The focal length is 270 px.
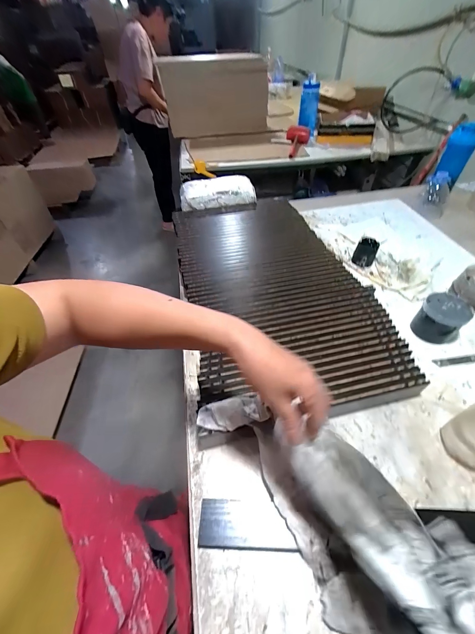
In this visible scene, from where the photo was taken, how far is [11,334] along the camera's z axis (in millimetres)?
221

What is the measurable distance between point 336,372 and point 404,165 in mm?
1896

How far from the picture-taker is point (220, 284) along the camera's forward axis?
657 millimetres

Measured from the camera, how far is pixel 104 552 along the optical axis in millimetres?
176

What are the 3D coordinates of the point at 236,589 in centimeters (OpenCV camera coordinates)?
(-0.1, 33.5, 32.7)

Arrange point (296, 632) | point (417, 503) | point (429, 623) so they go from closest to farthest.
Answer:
1. point (429, 623)
2. point (296, 632)
3. point (417, 503)

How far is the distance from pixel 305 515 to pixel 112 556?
0.27 meters

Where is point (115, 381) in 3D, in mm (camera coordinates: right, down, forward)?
(-769, 407, 1670)

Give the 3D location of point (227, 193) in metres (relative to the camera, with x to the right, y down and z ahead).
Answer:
(-0.036, -0.425, 0.913)

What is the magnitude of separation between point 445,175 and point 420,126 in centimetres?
92.0

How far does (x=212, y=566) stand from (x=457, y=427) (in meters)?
0.41

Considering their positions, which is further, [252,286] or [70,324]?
[252,286]

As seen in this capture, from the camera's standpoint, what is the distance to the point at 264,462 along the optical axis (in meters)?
0.39

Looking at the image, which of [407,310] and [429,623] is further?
[407,310]

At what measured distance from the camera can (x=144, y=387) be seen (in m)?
1.66

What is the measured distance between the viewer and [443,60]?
1.37 meters

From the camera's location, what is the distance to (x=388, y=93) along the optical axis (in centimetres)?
161.8

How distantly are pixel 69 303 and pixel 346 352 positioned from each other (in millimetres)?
448

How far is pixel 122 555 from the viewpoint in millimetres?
183

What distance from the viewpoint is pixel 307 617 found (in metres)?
0.31

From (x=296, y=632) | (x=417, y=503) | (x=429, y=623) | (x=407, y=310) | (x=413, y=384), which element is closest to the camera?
(x=429, y=623)

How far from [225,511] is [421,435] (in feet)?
1.12

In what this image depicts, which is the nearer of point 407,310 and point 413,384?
point 413,384
